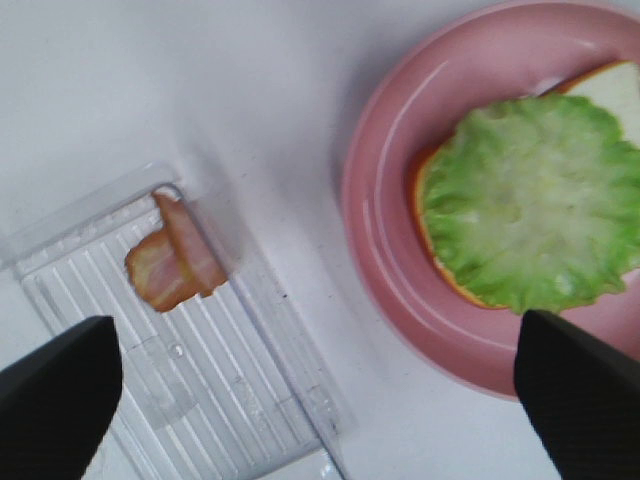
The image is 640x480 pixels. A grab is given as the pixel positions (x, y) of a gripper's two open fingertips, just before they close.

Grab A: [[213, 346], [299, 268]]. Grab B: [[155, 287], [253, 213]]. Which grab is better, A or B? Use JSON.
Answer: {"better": "B", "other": "misses"}

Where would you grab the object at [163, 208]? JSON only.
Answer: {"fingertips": [[163, 254], [231, 227]]}

